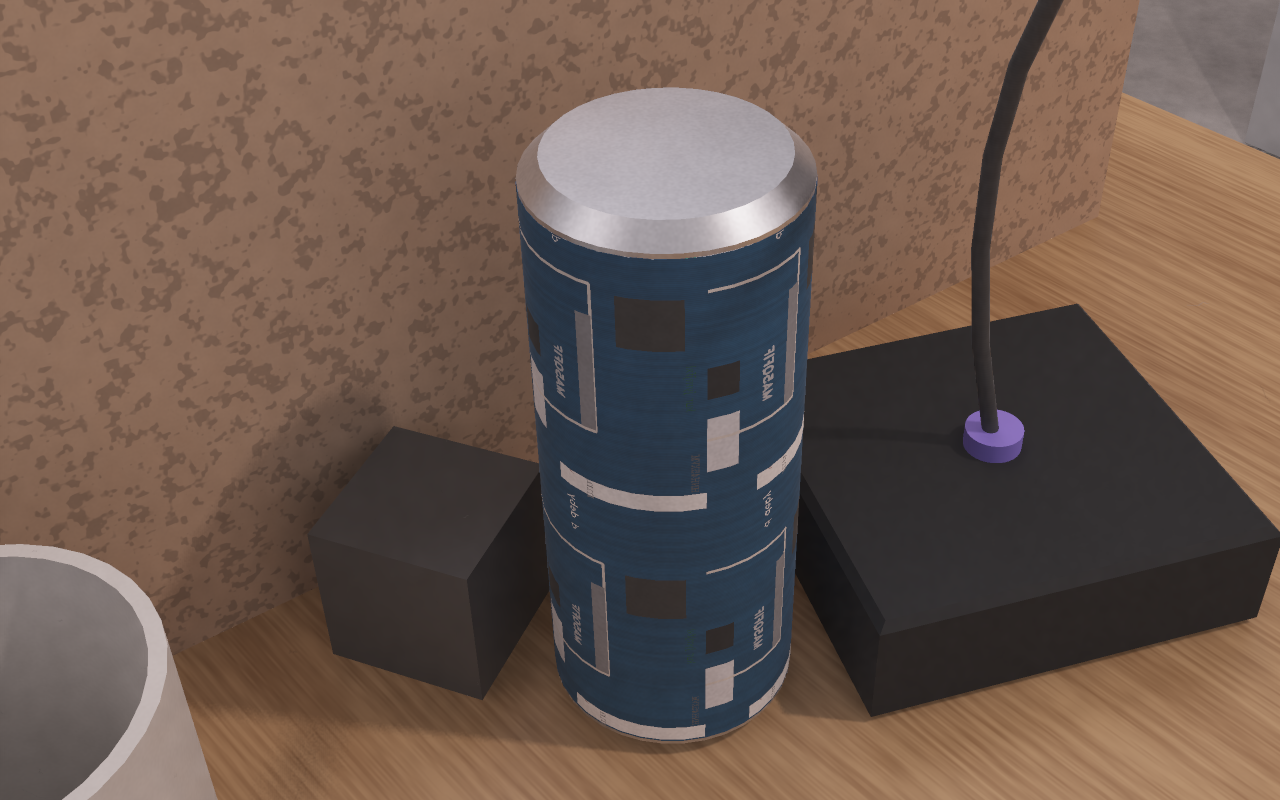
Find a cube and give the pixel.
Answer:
[433, 560]

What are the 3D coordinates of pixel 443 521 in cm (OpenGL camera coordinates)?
(-4.3, -2.6, -34.2)

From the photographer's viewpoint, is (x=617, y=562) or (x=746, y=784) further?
(x=746, y=784)

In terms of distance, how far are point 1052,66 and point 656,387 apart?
0.734 feet

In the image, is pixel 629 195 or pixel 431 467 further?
pixel 431 467

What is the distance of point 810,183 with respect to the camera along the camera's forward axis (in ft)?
0.892

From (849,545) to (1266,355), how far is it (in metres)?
0.168

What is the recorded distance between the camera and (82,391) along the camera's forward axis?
1.031 feet

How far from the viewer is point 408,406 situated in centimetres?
36.8

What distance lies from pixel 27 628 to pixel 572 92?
159mm

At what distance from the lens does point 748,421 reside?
28.5cm

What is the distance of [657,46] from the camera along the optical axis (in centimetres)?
35.5

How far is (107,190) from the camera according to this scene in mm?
295

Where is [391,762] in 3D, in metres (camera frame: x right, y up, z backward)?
(-0.054, -0.078, -0.340)

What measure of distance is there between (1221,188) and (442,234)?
0.935 ft

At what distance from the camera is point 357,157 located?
0.324 meters

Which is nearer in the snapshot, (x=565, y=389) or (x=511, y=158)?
(x=565, y=389)

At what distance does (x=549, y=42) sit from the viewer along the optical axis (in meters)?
0.337
